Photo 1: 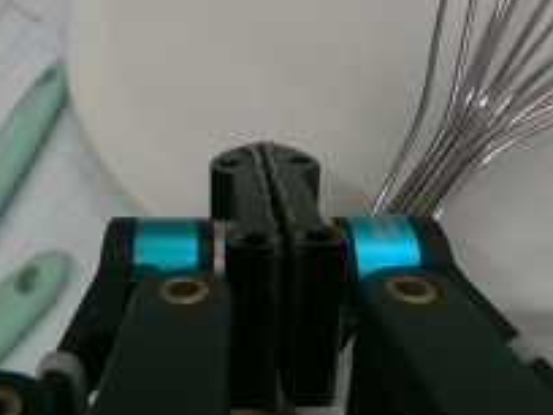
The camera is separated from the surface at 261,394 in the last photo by 8.0 centimetres.
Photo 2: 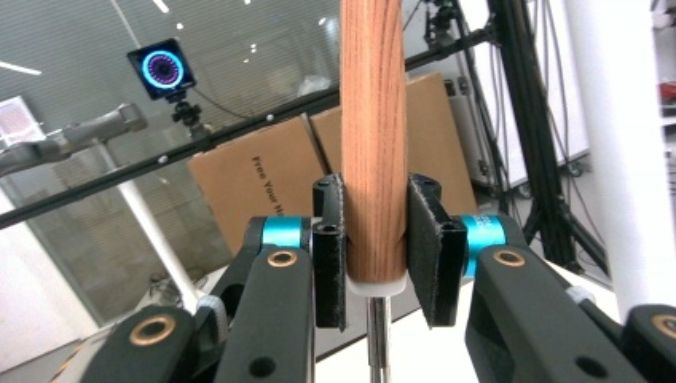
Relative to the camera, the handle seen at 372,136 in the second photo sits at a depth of 9.2 centimetres.
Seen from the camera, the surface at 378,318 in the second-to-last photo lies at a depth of 6.7 centimetres.
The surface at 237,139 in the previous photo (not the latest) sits 13.3 centimetres from the camera.
